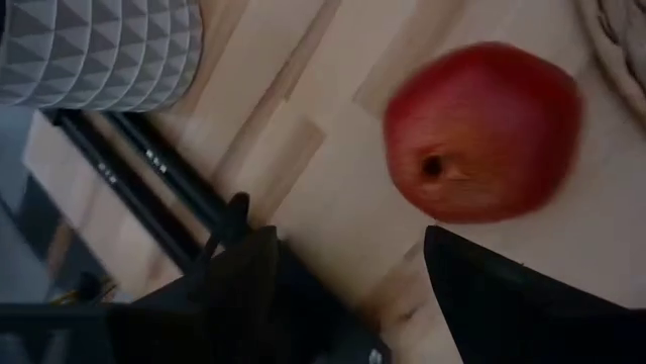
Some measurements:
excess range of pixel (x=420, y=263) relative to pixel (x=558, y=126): 85 mm
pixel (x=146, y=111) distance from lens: 301 mm
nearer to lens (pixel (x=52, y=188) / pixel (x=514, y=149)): pixel (x=514, y=149)
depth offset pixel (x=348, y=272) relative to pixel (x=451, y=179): 97 mm
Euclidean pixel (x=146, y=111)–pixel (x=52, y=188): 218 mm
